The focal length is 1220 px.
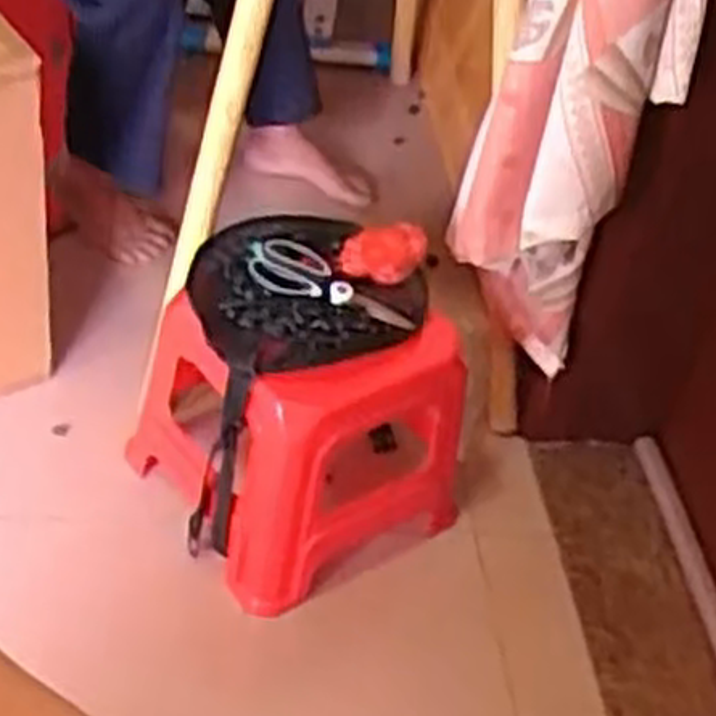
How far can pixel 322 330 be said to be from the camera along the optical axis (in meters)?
1.34

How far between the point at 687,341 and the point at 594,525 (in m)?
0.26

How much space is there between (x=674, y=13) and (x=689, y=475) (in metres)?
0.69

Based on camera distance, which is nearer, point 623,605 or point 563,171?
point 563,171

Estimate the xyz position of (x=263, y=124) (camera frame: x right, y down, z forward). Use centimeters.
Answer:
(-15.9, -38.9, 203.9)

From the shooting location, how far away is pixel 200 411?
1537 mm

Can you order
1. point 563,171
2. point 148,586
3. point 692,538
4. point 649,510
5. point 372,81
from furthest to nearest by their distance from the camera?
point 372,81 > point 692,538 > point 649,510 > point 148,586 > point 563,171

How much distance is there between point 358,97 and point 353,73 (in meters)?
0.10

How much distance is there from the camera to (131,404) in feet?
5.15

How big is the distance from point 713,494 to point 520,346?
1.238 ft

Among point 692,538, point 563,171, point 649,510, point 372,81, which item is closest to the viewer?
point 563,171

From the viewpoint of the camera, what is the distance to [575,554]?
152.6 centimetres

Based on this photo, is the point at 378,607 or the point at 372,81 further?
the point at 372,81

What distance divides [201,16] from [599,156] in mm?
1359

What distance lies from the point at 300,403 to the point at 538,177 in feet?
1.12

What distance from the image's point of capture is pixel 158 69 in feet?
5.20

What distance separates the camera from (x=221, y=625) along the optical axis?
1.40 meters

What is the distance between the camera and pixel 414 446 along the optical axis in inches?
64.14

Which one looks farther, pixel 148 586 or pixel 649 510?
pixel 649 510

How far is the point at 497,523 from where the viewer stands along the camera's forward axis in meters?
1.50

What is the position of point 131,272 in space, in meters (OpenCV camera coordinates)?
(-0.351, -0.132, 1.868)

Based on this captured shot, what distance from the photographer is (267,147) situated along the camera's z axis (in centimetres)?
205.7

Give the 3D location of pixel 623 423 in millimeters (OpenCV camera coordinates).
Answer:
(350, 88, 1660)
